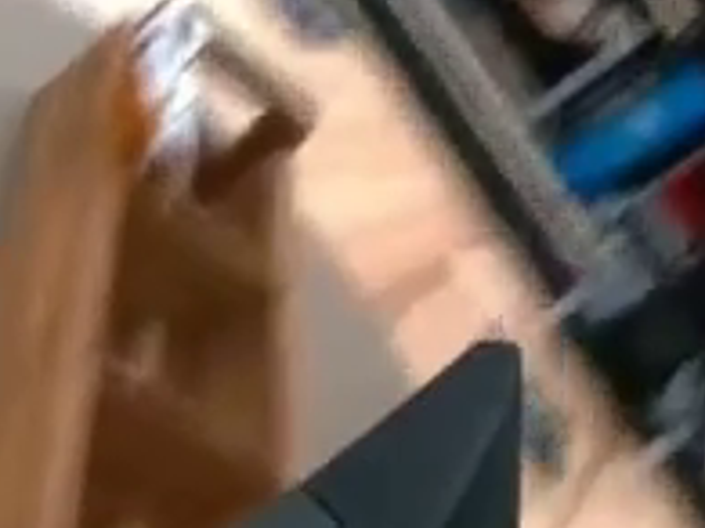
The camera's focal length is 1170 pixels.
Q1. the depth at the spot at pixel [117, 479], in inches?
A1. Maybe 12.2 inches.

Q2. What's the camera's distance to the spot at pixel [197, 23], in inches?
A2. That's 14.9 inches.

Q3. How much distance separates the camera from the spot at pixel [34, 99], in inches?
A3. 16.3 inches.

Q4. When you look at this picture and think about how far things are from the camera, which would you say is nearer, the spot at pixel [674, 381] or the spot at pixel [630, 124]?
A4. Closer: the spot at pixel [674, 381]

